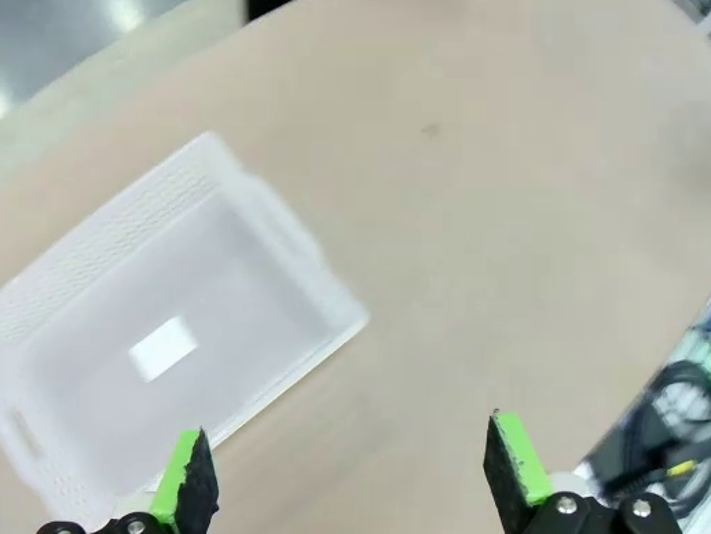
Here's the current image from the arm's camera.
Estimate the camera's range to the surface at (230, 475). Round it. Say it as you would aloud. thirty-nine centimetres
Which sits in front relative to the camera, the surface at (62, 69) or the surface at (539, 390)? the surface at (539, 390)
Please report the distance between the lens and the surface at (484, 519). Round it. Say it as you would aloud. forty centimetres
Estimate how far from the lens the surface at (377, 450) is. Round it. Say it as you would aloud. forty-one centimetres
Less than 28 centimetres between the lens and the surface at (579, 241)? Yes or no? no
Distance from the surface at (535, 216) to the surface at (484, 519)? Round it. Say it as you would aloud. thirty centimetres
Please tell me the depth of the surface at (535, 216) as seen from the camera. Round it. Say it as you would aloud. forty-nine centimetres
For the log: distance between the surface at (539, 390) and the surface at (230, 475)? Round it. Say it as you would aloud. twenty-nine centimetres
